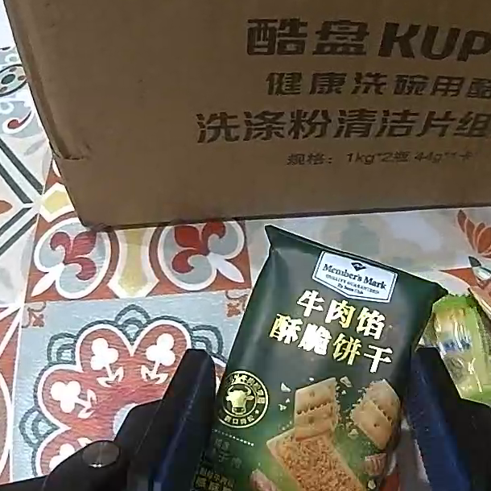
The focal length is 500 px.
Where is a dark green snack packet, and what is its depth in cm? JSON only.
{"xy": [317, 369], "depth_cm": 11.5}
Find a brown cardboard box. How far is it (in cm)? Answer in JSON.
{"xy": [273, 2], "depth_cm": 11.8}
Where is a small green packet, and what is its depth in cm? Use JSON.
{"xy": [460, 333], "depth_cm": 16.7}
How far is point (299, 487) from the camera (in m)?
0.10
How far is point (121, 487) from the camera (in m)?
0.07
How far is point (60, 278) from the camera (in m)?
0.18
